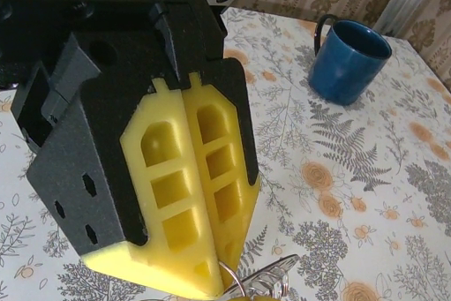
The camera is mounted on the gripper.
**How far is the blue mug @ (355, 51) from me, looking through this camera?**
About 42.9 cm

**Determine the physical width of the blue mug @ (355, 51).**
About 9.2 cm

